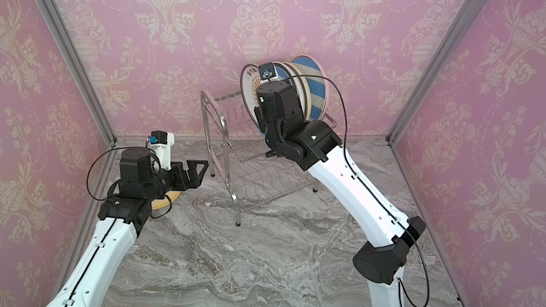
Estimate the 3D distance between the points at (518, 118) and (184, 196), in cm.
96.9
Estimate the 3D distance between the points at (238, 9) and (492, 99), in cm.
74.3
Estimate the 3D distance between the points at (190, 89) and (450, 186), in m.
0.940
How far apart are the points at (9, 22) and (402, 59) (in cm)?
115.3
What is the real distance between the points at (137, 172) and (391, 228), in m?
0.466
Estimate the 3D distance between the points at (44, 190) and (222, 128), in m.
0.563
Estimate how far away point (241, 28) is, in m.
0.916
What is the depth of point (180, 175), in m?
0.679
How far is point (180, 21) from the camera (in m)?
0.900
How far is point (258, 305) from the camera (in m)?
0.827
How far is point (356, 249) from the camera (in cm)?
92.7
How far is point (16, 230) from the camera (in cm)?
75.0
